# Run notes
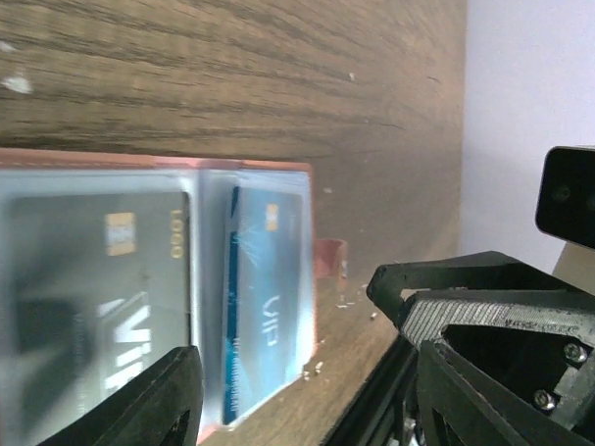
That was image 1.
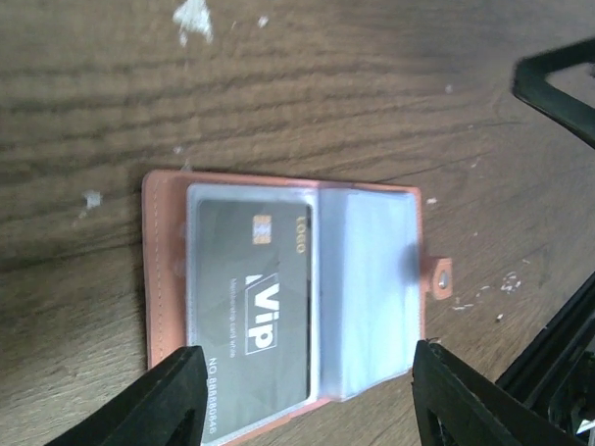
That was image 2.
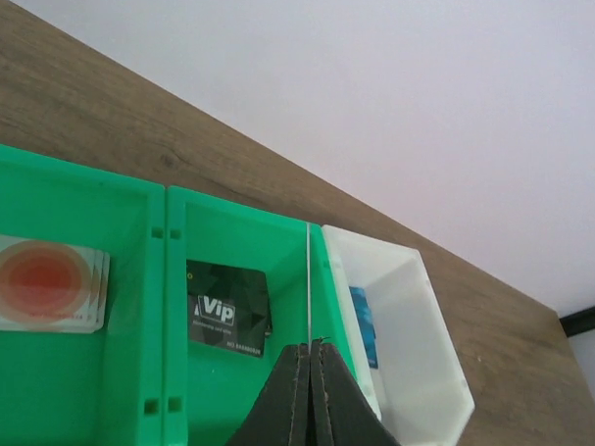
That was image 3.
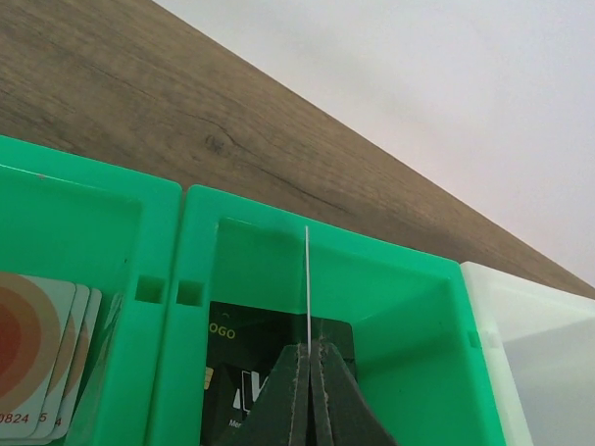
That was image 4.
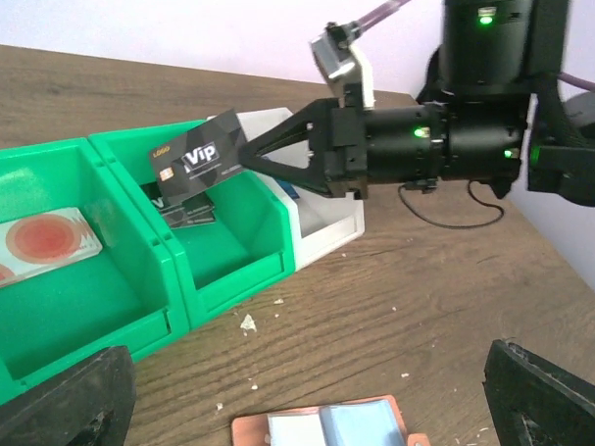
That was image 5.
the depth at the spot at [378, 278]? around 461 mm
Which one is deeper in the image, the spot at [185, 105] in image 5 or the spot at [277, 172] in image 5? the spot at [185, 105] in image 5
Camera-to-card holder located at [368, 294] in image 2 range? around 187 mm
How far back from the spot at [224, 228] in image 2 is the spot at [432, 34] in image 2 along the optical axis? around 103 mm
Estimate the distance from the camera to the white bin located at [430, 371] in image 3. around 322 mm
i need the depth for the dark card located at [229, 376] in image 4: around 164 mm
